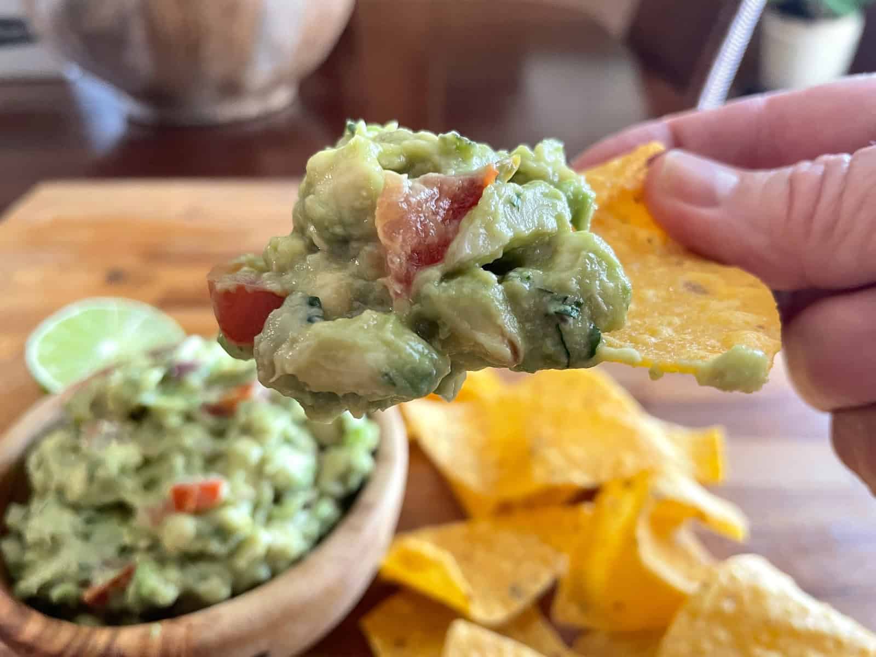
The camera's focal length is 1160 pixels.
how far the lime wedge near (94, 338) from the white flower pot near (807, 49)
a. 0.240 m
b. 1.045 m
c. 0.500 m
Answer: c. 0.500 m
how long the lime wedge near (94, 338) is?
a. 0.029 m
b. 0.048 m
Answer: b. 0.048 m
